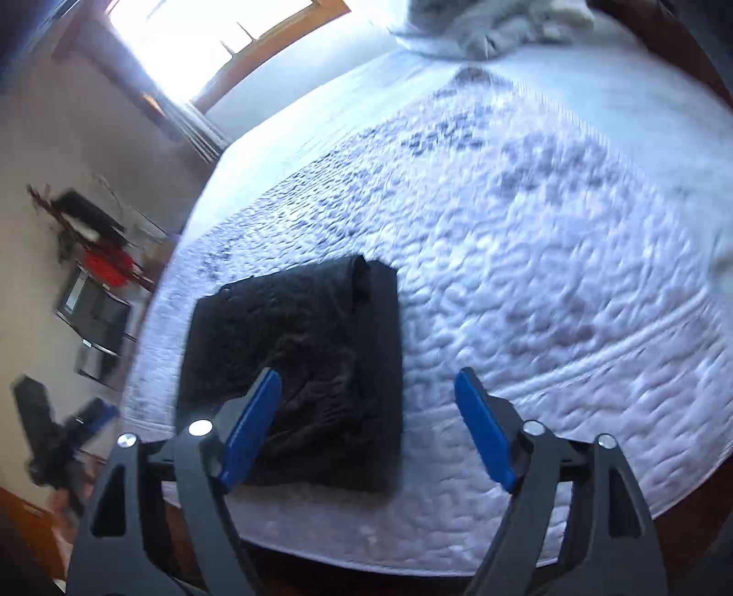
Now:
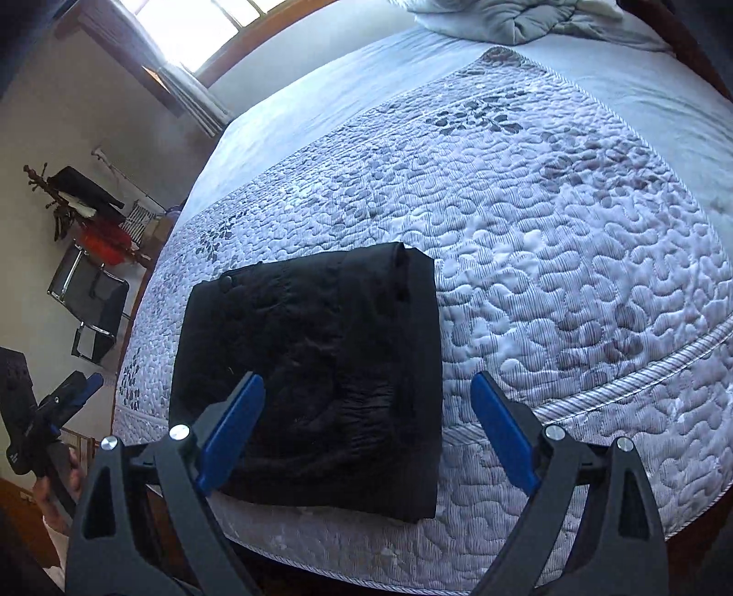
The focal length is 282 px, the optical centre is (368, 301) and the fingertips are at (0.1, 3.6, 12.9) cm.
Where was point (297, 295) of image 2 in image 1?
[277, 300]
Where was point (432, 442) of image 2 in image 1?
[393, 424]
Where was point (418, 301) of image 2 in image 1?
[378, 304]
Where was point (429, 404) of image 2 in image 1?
[387, 388]
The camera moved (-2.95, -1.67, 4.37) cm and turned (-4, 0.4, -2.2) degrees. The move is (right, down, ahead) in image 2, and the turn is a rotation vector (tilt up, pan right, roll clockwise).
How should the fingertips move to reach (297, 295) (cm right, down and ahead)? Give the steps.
In image 1: (277, 300)
Lens distortion: too large to triangulate
Depth by eye ≈ 19.5 cm
Right of the camera ≈ -5.1 cm
Down from the camera ≈ -0.4 cm
Offset = (right, down, depth) - fingertips = (-5.1, -0.4, 19.5) - (0.1, 3.6, 12.9) = (-5.2, -4.0, 6.6) cm
Would the fingertips close on that exact spot? no
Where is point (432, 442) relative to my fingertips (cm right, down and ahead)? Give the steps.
In image 1: (393, 424)
Lens distortion: too large to triangulate
Depth by eye ≈ 17.3 cm
Right of the camera ≈ 4.4 cm
Down from the camera ≈ 9.7 cm
Offset = (right, down, depth) - fingertips = (4.4, 9.7, 17.3) - (0.1, 3.6, 12.9) = (4.3, 6.1, 4.4) cm
Would the fingertips close on that exact spot? no
